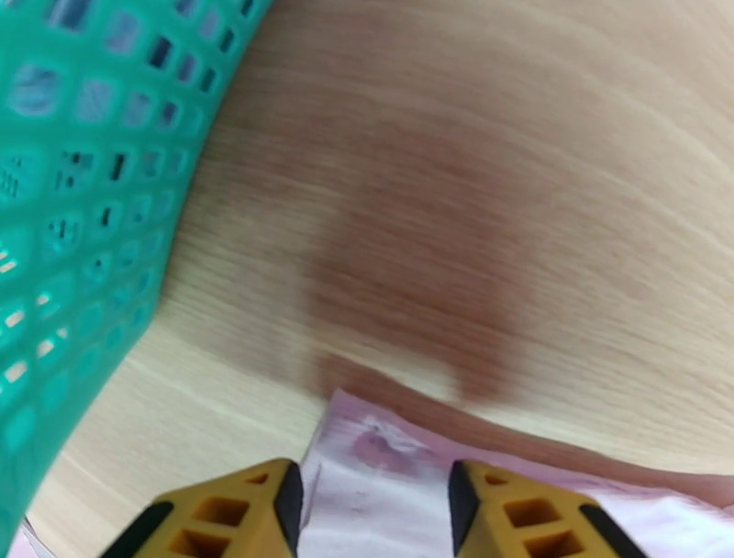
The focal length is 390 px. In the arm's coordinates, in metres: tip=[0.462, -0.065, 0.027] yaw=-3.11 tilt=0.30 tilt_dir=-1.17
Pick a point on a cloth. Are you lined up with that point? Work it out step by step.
Cloth: pixel (372, 469)
Where the gripper would land: (385, 438)
Offset right in the picture ≈ -0.003 m
Offset up in the picture ≈ -0.013 m
Picture right, in the arm's axes = (cos(yaw), sin(yaw)) = (cos(-3.11), sin(-3.11)) = (-1.000, -0.032)
Picture up, in the arm's axes = (-sin(yaw), cos(yaw)) = (0.032, -1.000)
Move = offset right * picture right + offset up * picture up = -0.003 * (-1.000, -0.032) + (-0.013) * (0.032, -1.000) = (0.003, 0.013) m
Goal = tip + move = (0.462, -0.065) + (0.003, 0.013) = (0.465, -0.052) m
Length of the move = sqrt(0.003^2 + 0.013^2) = 0.013 m
Lined up (within 0.02 m)? 0.013 < 0.02, so yes
